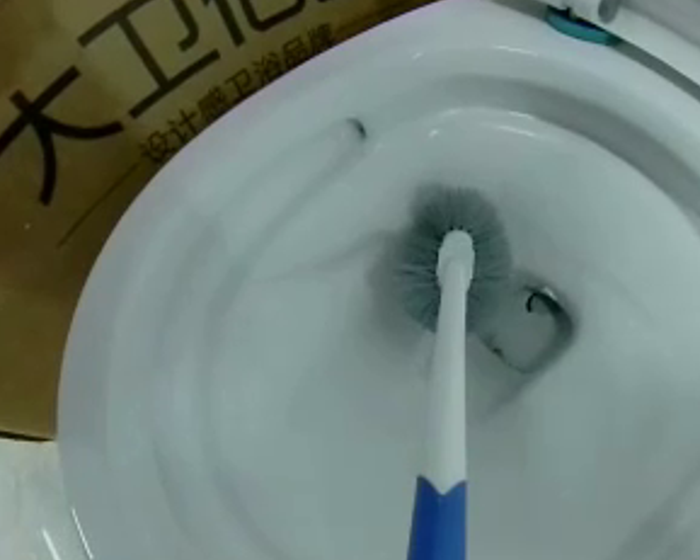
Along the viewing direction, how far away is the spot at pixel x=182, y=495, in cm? 14.7 centimeters
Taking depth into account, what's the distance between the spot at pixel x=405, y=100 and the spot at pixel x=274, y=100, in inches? 3.2 inches
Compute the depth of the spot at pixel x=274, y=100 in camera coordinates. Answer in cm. 21.6 centimeters
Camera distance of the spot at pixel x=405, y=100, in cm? 24.4 centimeters
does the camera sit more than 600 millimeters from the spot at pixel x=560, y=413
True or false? false
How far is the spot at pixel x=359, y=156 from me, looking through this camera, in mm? 264 millimeters
